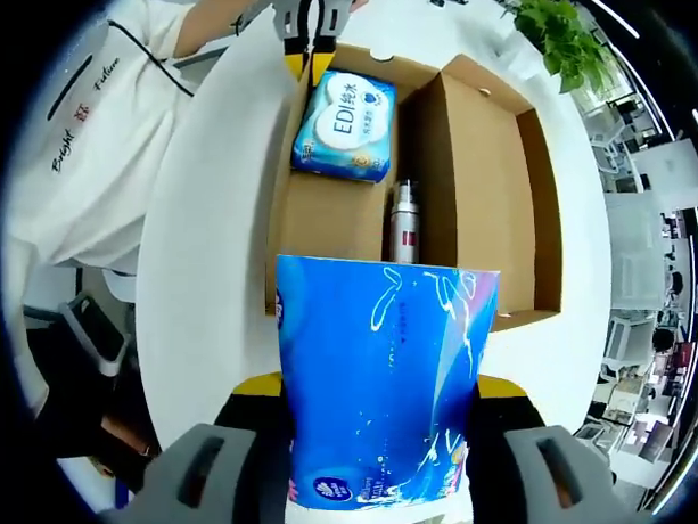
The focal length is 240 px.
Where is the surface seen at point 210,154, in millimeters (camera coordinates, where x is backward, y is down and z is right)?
(-241, -134, -176)

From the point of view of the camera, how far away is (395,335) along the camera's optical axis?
7.8cm

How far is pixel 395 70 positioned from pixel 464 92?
3.48 inches

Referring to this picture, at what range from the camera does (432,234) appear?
227 millimetres

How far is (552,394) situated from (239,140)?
76.9 centimetres

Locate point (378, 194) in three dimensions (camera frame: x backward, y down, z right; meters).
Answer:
(-0.272, -0.080, 0.034)

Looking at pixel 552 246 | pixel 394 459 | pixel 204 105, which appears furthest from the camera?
pixel 204 105

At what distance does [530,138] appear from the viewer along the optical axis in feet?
0.760

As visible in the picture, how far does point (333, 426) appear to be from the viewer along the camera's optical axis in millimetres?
73

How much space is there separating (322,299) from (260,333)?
0.192 metres

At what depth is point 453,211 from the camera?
0.197 meters

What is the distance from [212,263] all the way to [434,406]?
0.251m

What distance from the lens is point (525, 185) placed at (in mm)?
235

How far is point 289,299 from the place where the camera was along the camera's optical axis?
0.084 meters

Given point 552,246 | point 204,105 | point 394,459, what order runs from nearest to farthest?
1. point 394,459
2. point 552,246
3. point 204,105

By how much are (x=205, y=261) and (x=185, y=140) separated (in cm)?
17.1

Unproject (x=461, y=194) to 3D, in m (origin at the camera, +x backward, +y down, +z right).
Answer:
(-0.196, -0.063, 0.102)

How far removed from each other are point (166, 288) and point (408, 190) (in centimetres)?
30.3

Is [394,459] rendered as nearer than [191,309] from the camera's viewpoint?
Yes

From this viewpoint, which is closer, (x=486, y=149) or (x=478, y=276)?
(x=478, y=276)

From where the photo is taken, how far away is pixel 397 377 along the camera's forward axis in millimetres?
74

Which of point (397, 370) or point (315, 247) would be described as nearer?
point (397, 370)

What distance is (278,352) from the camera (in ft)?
0.797
